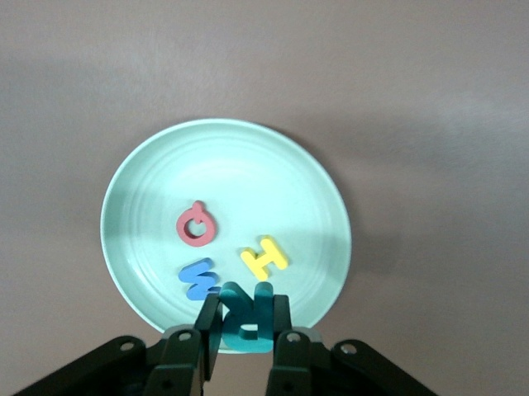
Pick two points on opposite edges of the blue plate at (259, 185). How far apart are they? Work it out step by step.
Real size ~ 19.5 cm
Edge pixels: (100, 228), (348, 219)
Apparent size = sqrt((348 - 100)**2 + (228 - 219)**2) = 248 px
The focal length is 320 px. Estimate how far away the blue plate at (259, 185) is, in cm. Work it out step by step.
Depth = focal length * real size / apparent size = 320 * 19.5 / 248 = 25.2 cm
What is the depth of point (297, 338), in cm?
11.7
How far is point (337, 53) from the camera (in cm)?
23.3
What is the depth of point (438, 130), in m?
0.24
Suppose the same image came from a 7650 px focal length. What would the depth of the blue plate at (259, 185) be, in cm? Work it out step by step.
Depth = focal length * real size / apparent size = 7650 * 19.5 / 248 = 601.5 cm
